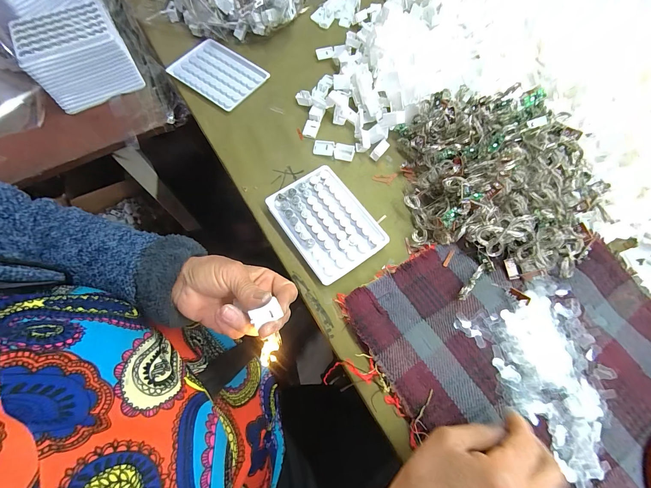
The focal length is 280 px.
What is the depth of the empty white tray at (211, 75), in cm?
42.9
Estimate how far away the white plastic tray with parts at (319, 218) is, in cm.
34.3
